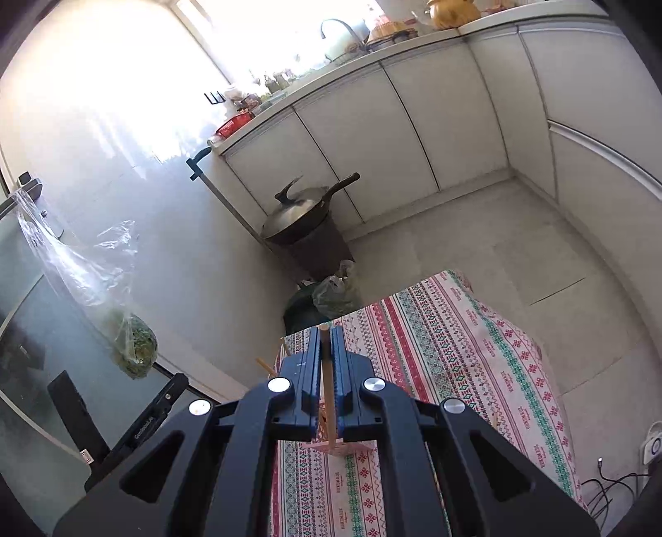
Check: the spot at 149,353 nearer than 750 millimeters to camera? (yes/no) yes
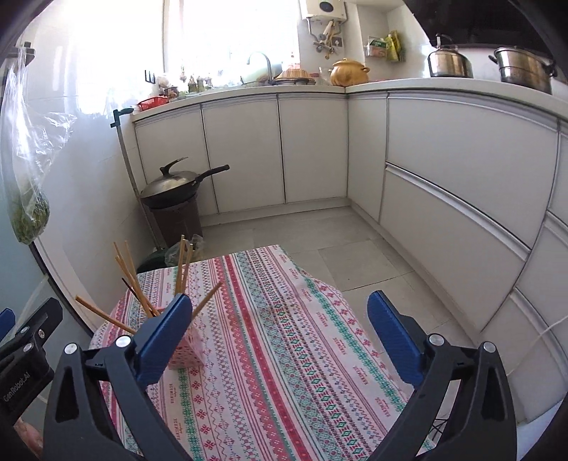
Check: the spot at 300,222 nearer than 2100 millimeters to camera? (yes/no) yes
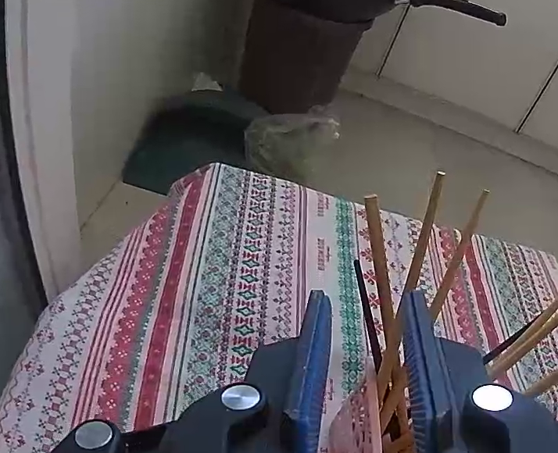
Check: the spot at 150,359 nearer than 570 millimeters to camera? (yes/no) yes
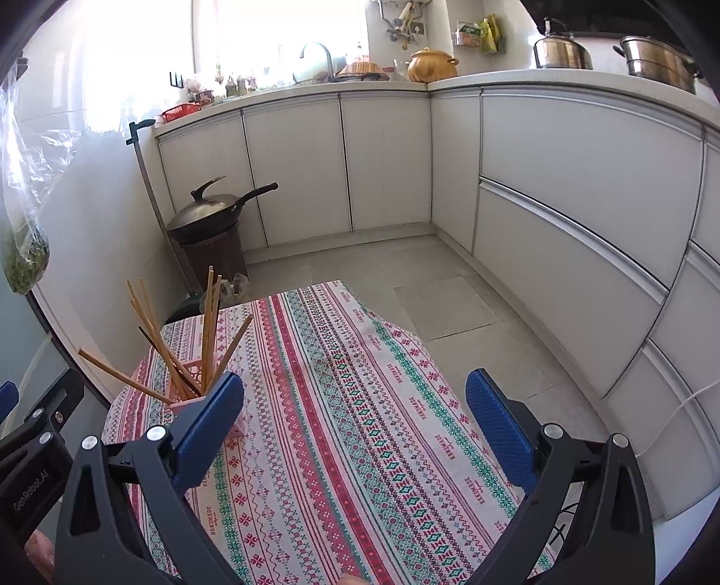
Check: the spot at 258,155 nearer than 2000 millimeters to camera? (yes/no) yes
